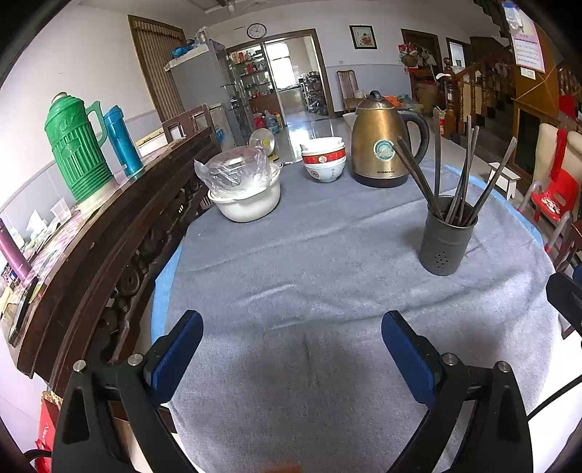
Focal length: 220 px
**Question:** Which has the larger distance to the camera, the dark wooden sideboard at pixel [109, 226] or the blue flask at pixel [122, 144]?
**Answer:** The blue flask is the farther one.

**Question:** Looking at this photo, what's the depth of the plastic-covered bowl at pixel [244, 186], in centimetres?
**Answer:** Its depth is about 44.5 cm.

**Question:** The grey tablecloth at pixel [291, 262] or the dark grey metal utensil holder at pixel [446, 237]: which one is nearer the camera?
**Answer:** It looks like the dark grey metal utensil holder is nearer.

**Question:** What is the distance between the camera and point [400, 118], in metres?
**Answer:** About 0.416 m from the camera.

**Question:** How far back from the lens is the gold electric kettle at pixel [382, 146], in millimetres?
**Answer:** Depth: 436 mm.

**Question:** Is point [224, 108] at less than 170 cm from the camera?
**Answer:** No

